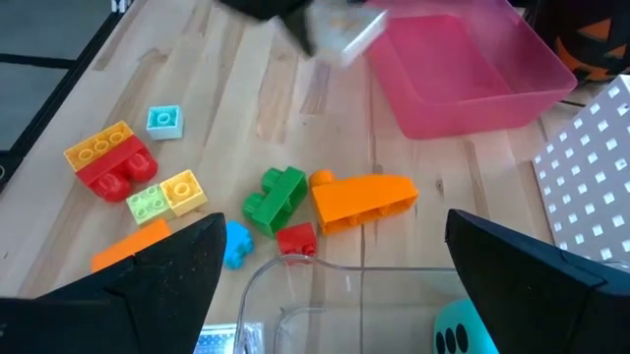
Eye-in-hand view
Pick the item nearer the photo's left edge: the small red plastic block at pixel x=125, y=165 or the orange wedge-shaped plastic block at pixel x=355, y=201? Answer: the small red plastic block
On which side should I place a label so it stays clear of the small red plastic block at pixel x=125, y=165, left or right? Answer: right
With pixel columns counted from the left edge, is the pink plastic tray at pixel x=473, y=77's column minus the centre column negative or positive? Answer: positive
